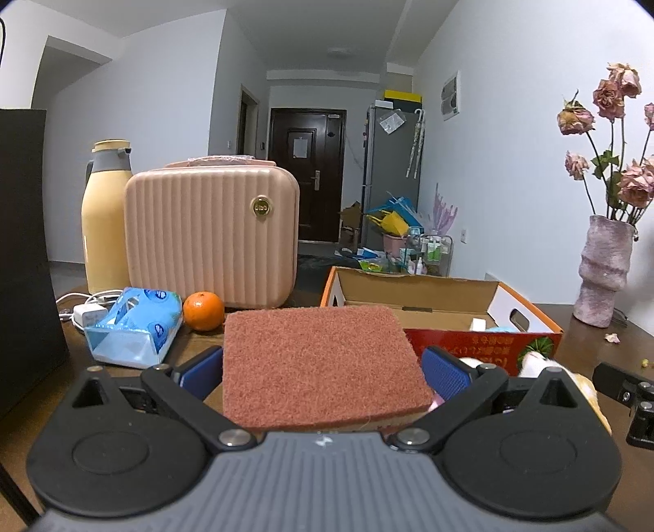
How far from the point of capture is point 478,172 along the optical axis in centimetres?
158.2

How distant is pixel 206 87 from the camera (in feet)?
7.262

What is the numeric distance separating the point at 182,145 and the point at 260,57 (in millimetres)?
1995

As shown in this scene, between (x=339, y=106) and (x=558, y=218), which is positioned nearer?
(x=558, y=218)

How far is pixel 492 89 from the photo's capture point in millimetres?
1283

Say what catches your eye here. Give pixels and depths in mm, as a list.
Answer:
- tissue pack [133, 329]: 297 mm
- sponge [323, 364]: 131 mm
- pink case [210, 239]: 448 mm
- yellow flask [104, 219]: 451 mm

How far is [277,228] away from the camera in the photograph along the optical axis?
17.55 inches

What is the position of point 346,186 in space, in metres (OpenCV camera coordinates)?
(0.333, -1.355, 4.652)

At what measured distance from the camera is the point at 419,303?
54.6 centimetres

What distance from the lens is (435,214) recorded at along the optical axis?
2.365m

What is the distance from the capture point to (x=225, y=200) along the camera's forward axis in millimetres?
432

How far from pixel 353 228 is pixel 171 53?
126.96 inches

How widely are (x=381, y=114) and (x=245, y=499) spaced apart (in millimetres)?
3144

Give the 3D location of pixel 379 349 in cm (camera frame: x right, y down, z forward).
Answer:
(2.6, 3.6, 14.3)

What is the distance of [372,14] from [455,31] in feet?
3.076

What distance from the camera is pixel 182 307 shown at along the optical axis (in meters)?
0.415

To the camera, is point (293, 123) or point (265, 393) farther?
point (293, 123)

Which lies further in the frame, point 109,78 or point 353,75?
point 353,75
